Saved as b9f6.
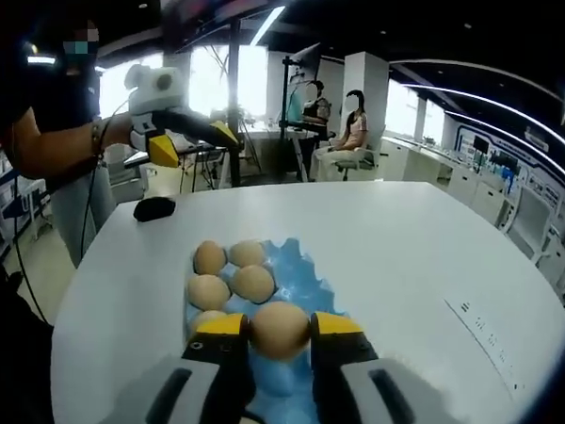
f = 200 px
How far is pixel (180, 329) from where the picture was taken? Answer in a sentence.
It's roughly 162 millimeters from the lens.
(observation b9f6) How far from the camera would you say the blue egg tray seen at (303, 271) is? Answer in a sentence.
I'd estimate 221 millimeters.
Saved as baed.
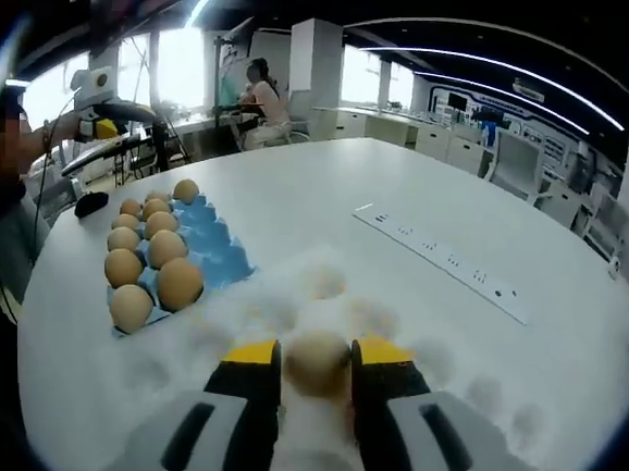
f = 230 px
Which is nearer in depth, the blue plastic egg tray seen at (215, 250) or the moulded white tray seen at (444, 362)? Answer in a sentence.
Pretty sure it's the moulded white tray.
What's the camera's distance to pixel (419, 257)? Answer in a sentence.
The depth is 257 millimeters.
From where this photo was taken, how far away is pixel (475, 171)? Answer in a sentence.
I'd say 1779 millimeters.
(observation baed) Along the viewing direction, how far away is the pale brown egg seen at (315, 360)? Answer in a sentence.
The depth is 96 millimeters.
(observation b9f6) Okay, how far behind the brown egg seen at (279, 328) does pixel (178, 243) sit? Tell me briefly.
Around 198 millimeters deeper.
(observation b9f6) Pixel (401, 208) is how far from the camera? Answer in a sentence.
It's roughly 455 millimeters from the lens.
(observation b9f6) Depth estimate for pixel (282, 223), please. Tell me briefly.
About 360 millimeters.
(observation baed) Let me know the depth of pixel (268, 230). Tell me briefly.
Roughly 289 millimeters.
